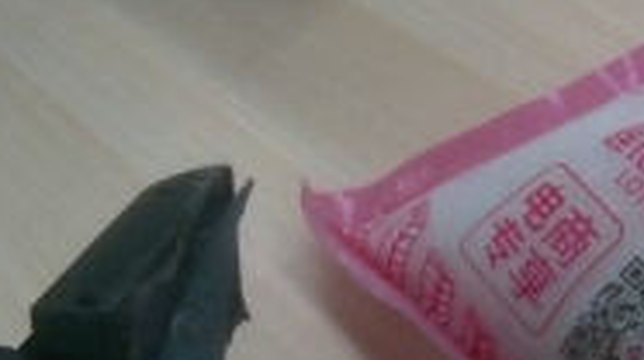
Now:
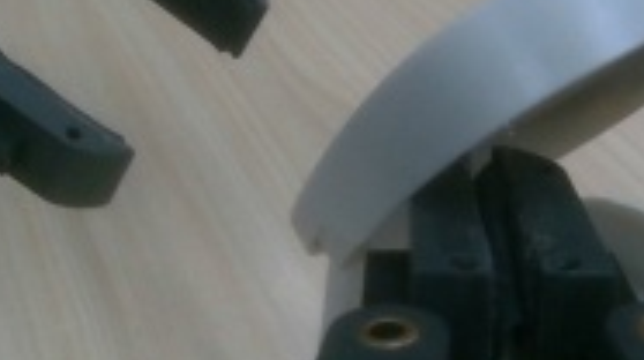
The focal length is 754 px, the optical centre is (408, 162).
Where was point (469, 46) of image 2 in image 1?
out of view
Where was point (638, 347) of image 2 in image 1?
on the gripper
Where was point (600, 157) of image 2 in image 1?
out of view
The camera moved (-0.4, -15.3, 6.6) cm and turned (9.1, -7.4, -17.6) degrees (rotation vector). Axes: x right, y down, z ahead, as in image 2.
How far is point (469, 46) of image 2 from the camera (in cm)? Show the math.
Match in image 1: out of view, so can't triangulate
Estimated depth ~ 9.2 cm
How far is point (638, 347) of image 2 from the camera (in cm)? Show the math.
Match in image 1: it moves with the camera, so can't triangulate
Estimated depth ~ 6.7 cm
